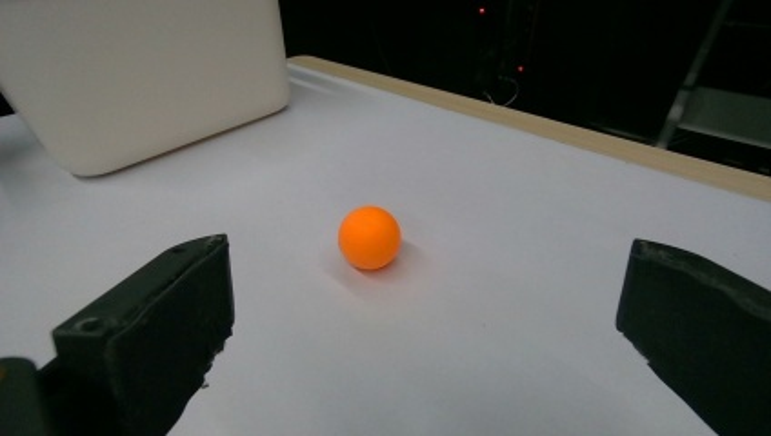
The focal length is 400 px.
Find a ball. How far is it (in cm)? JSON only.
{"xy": [368, 238], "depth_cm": 23.5}
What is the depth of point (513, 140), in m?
0.39
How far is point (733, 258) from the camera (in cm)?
24.7
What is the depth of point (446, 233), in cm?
27.9
